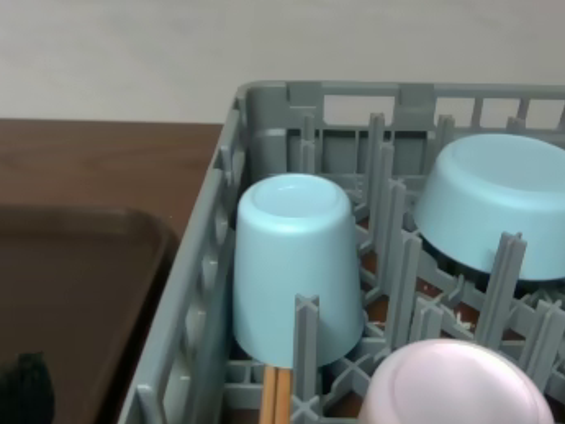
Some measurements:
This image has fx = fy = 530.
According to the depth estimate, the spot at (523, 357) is 10 in from the camera.
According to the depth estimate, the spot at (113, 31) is 23 in from the camera.
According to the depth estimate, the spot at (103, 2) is 22 in from the camera.
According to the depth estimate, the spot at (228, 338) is 12 in from the camera.
